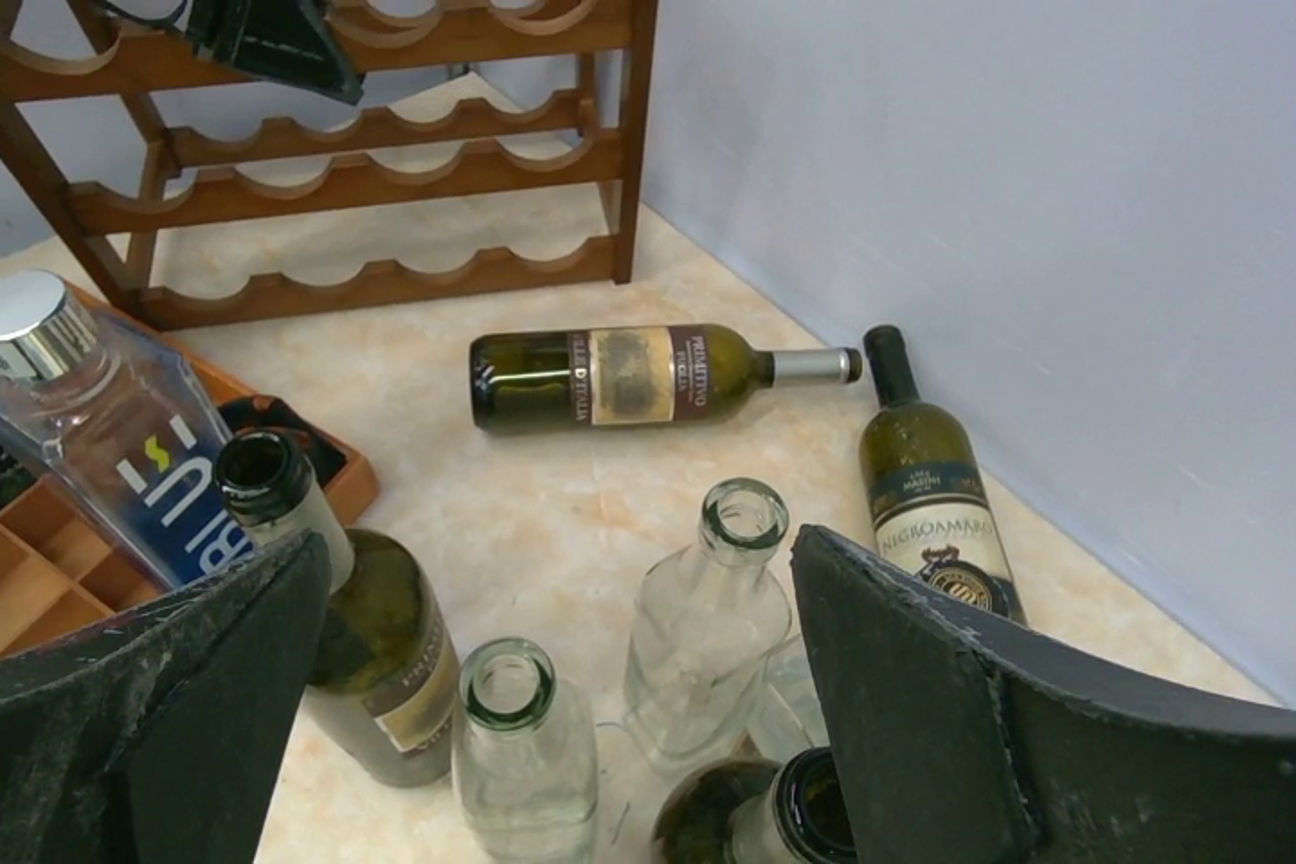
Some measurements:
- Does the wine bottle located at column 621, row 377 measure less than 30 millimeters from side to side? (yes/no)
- no
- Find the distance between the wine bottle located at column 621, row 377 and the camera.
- 552 millimeters
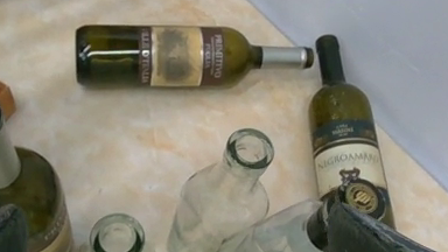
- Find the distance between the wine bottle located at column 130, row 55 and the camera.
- 575 millimeters
